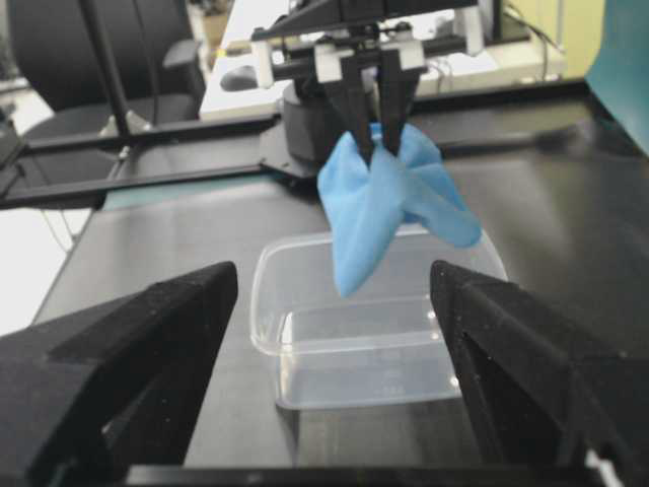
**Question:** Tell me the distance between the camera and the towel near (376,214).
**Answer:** Approx. 38.1 cm.

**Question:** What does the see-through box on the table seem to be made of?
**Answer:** Clear plastic

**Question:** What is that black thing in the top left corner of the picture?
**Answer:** It's a black office chair.

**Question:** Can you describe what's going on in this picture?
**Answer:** A robot gripper is holding a piece of blue cloth above a clear container on a dark tabletop. Two dark fingers of another gripper, nearest the camera, reach in from the left and right. Behind the table there is a black office chair and a light-coloured desk.

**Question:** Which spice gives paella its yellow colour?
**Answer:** Saffron

